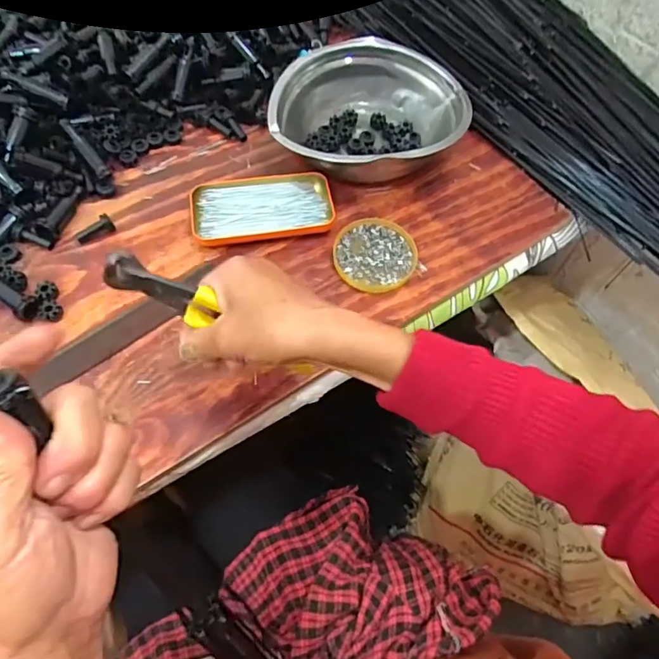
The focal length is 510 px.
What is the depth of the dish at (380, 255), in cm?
51.3
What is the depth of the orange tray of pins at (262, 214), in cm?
52.7
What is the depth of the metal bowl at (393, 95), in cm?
55.6
